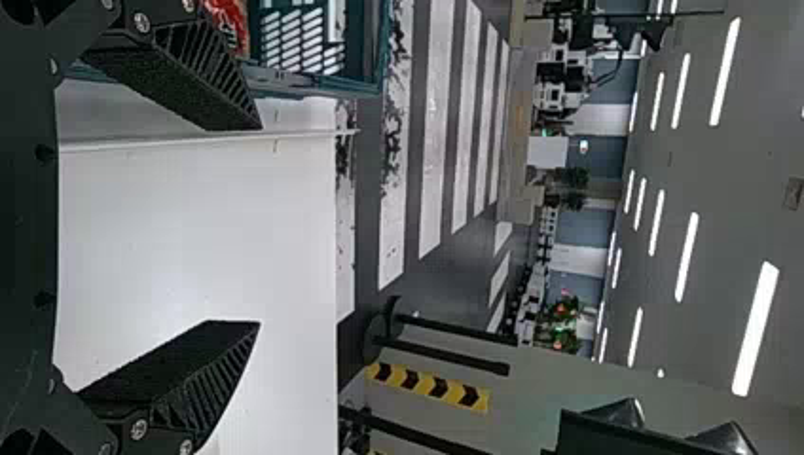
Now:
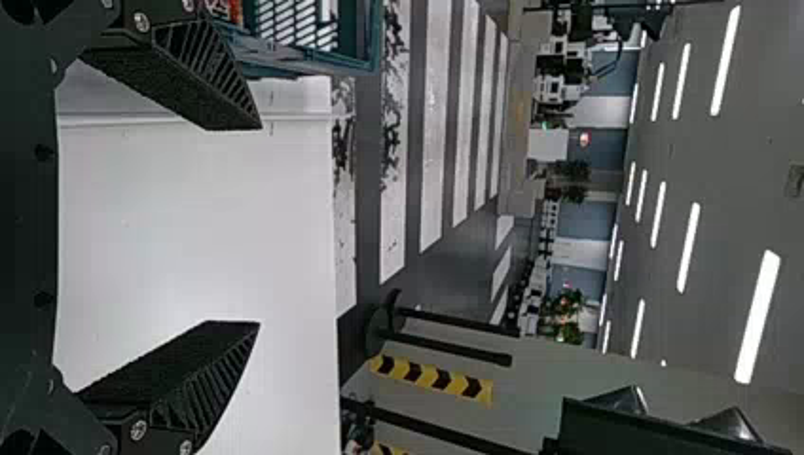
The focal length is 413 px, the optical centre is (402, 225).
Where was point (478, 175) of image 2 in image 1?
[478, 182]
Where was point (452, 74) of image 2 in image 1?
[453, 82]
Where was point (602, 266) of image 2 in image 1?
[600, 273]
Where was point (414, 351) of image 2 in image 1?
[412, 359]
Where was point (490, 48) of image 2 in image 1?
[491, 55]
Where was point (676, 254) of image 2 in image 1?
[674, 263]
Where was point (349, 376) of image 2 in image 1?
[347, 382]
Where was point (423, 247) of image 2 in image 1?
[422, 253]
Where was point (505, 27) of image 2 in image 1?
[506, 35]
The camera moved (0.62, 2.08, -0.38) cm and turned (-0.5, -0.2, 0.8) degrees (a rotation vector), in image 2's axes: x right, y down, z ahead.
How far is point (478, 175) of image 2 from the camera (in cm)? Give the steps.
In image 1: (478, 182)
Lens distortion: small
Without the rotation = (478, 182) rotated by (0.5, 0.2, -0.8) degrees = (479, 177)
Parallax in y = 177 - 175 = 2 px, too small to triangulate
Depth ~ 499.6 cm
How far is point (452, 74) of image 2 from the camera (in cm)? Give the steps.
In image 1: (453, 82)
Lens distortion: small
Without the rotation = (453, 82) rotated by (0.5, 0.2, -0.8) degrees = (453, 77)
Parallax in y = 77 - 74 = 3 px, too small to triangulate
Depth ~ 359.0 cm
